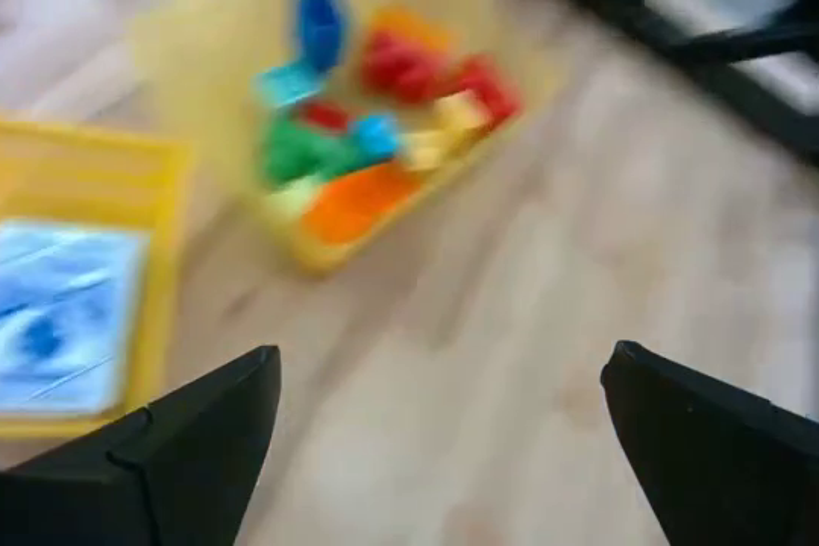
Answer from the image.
Query: The blue-white card box at pixel column 44, row 319: nearer than 4 inches to the end effector's fingertips?
Result: no
